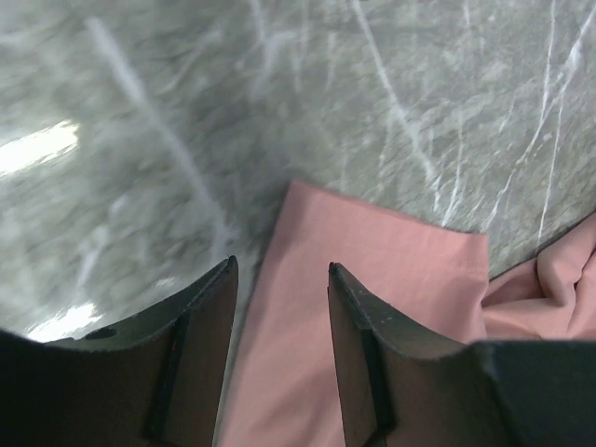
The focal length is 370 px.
Input: I'm trying to tell which is farther from the camera, the surface at [473, 315] or the surface at [284, 216].
Output: The surface at [473, 315]
Input: I'm trying to tell which is farther from the camera, the surface at [222, 331] or the surface at [187, 146].
Output: The surface at [187, 146]
Input: I'm trying to tell which is farther from the camera, the surface at [524, 322] or the surface at [157, 424].
Output: The surface at [524, 322]
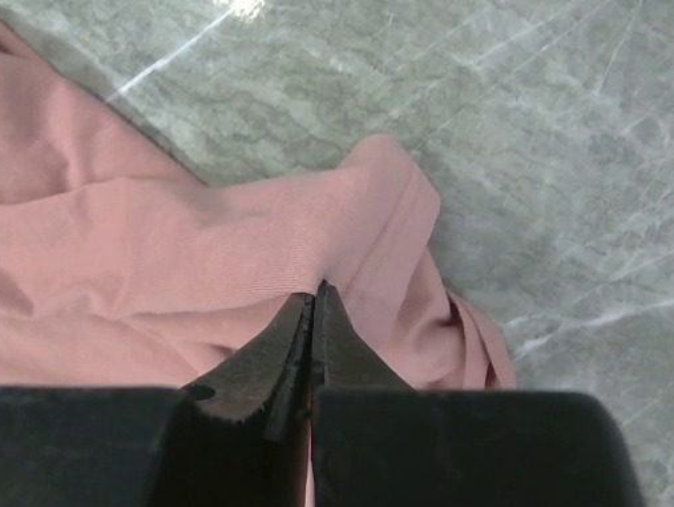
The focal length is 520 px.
Input: I'm trying to tell which is farther from the camera, the surface at [545, 240] or the surface at [12, 116].
Output: The surface at [545, 240]
Input: I'm trying to tell which is farther from the camera, the surface at [233, 284] or the surface at [157, 375].
Output: The surface at [157, 375]
Input: I'm trying to tell which is farther from the camera, the surface at [57, 503] or the surface at [212, 61].
Output: The surface at [212, 61]
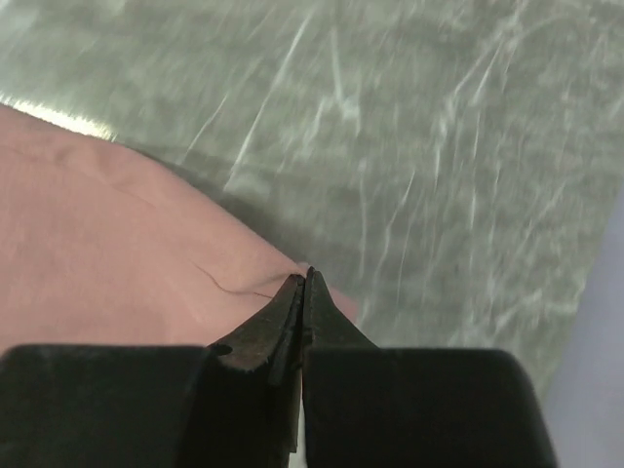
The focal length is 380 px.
Input: I'm trying to tell which is farther from the camera, the surface at [45, 128] or the surface at [375, 168].
Output: The surface at [375, 168]
